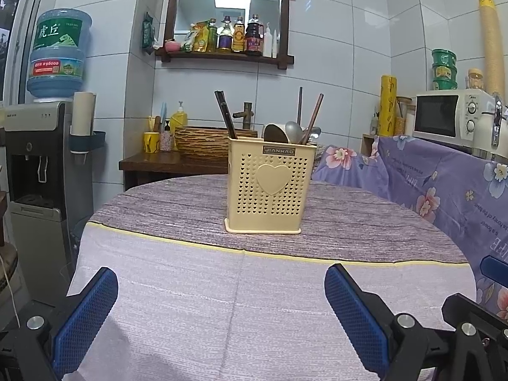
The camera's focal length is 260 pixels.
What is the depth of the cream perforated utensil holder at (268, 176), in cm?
43.5
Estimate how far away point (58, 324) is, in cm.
6.2
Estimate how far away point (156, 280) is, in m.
0.285
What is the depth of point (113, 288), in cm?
10.0
